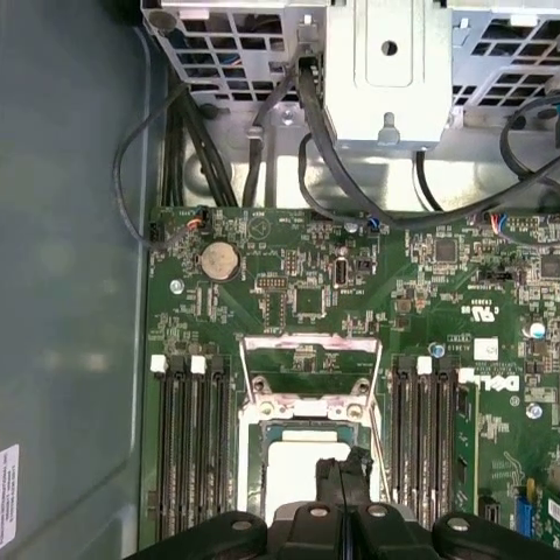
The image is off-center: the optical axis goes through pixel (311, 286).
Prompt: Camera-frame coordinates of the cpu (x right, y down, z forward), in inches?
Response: [-0.5, 3.9, 9.4]

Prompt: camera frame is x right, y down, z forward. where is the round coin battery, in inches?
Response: [-2.0, -0.6, 9.8]

